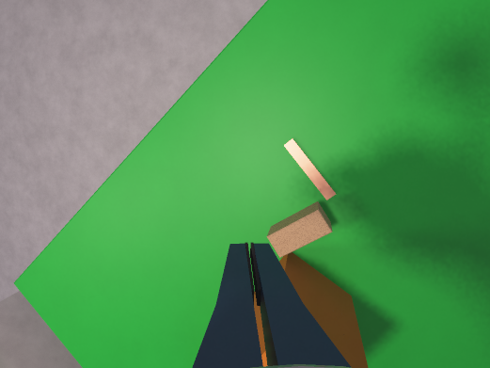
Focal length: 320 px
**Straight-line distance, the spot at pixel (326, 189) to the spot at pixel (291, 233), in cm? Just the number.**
6.3

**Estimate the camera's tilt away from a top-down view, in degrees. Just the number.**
15

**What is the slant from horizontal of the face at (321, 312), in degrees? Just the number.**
90

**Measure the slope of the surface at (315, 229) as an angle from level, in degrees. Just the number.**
0

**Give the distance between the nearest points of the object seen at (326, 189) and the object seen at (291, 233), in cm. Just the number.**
0.8

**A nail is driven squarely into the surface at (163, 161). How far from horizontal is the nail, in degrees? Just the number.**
90

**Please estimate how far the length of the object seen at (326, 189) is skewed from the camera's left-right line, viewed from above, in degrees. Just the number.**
52

